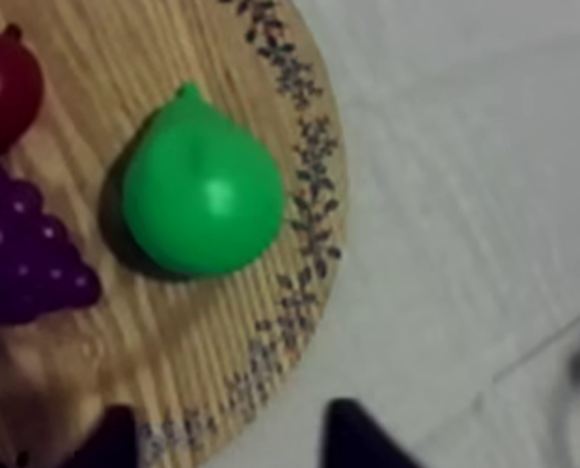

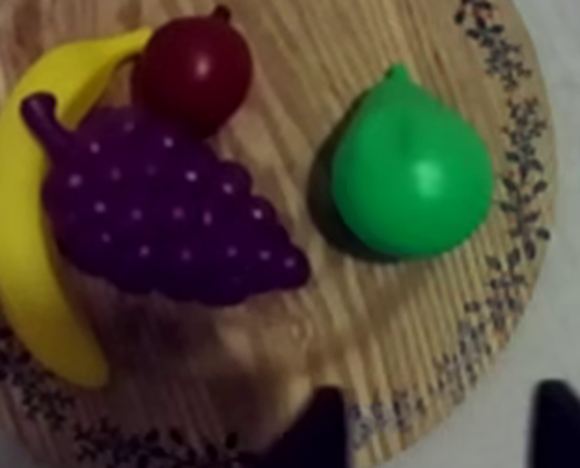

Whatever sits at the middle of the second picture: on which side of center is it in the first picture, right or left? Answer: left
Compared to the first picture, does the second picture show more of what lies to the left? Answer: yes
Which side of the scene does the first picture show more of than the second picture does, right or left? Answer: right
